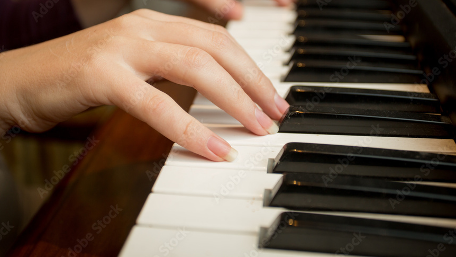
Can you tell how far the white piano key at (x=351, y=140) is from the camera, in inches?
~10.4 in
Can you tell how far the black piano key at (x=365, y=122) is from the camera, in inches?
~10.9 in
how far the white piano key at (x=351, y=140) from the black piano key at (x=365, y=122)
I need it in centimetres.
~1.8 cm
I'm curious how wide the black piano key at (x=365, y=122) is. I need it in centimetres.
~1.3 cm
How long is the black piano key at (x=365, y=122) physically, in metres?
~0.088 m
